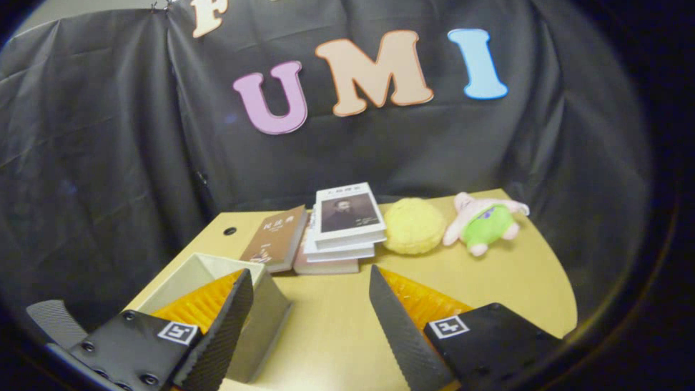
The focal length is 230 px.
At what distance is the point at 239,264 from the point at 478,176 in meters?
0.888

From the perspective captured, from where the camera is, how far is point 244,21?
65.5 centimetres

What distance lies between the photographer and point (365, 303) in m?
0.457

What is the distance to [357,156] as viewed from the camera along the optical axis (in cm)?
91.0

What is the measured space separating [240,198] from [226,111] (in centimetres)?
49.8

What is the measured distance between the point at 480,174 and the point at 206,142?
1219 mm

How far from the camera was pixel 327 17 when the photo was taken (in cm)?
63.4

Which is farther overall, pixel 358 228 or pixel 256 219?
pixel 256 219

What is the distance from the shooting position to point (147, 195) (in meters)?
0.724

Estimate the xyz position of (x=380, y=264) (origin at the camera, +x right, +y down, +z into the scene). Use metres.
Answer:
(0.085, 0.197, 0.559)

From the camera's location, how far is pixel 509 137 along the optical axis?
0.741 m

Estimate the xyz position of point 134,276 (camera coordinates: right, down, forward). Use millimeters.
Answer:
(-832, 407, 595)

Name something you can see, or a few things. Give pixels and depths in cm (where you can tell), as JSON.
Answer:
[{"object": "storage box", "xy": [257, 307]}, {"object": "yellow plush ball", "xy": [414, 225], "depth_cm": 54.3}, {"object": "small tan worktop", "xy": [335, 339], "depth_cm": 37.8}, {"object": "pink-and-green plush toy", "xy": [485, 221], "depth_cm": 49.3}]

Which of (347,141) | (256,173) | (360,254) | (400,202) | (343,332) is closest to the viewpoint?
(343,332)

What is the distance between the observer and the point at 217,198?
3.471ft

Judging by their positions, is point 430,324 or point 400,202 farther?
point 400,202

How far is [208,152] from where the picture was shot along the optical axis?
3.153 ft

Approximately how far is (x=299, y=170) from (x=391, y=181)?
15.41 inches
